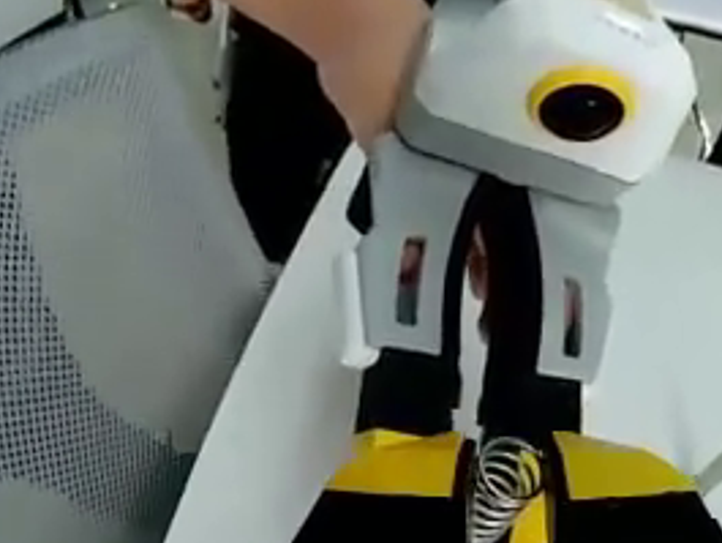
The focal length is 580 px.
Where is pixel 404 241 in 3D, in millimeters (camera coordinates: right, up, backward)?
(12, 8, -161)

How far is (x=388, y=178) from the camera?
6.44 inches

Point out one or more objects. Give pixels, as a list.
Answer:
- spring (505, 495)

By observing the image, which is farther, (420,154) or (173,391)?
(173,391)

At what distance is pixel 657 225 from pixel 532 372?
14.91 inches

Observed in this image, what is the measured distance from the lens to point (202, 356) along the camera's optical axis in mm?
308

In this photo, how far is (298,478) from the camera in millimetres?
266

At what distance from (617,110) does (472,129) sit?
0.129 feet

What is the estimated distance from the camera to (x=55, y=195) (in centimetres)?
22.1

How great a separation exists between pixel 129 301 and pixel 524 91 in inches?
8.12

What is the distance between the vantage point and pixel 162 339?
0.282m

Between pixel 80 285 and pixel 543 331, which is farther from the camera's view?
pixel 80 285

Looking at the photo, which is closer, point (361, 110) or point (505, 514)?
point (505, 514)

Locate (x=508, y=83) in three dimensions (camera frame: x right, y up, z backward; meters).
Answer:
(0.036, 0.048, -0.137)

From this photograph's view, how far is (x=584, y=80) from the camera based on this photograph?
130 mm

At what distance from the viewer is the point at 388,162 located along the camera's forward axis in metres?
0.165

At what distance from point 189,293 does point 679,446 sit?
291mm

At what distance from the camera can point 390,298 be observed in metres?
0.158
